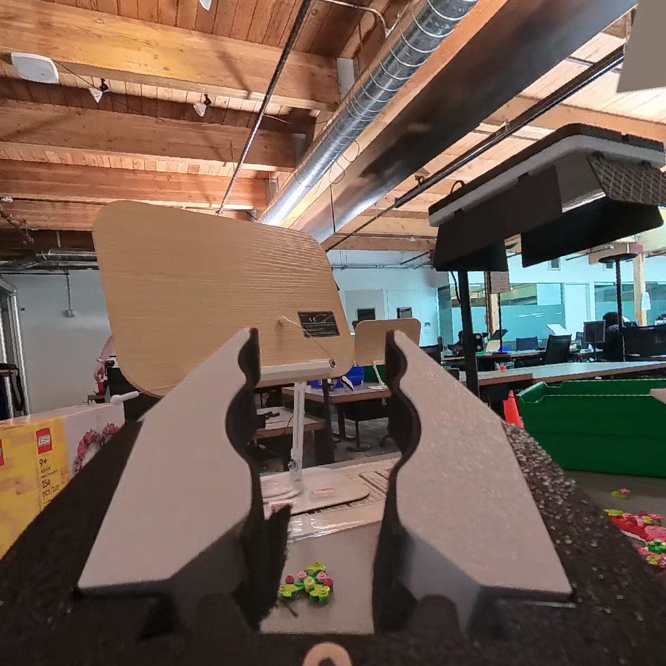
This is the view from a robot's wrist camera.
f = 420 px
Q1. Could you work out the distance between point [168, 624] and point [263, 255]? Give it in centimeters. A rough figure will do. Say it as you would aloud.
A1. Fifty-seven centimetres.

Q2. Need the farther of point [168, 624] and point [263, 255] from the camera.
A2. Point [263, 255].

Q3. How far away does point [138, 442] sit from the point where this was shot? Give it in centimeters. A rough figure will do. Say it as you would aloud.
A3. Eight centimetres.

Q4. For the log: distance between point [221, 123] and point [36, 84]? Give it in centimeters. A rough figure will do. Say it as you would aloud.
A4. One hundred sixty centimetres.

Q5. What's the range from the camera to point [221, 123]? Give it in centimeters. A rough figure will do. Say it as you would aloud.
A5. Four hundred sixty-six centimetres.

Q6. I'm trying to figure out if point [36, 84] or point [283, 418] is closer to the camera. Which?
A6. Point [283, 418].

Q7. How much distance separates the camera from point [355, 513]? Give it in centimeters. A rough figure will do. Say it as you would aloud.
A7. Forty-five centimetres.

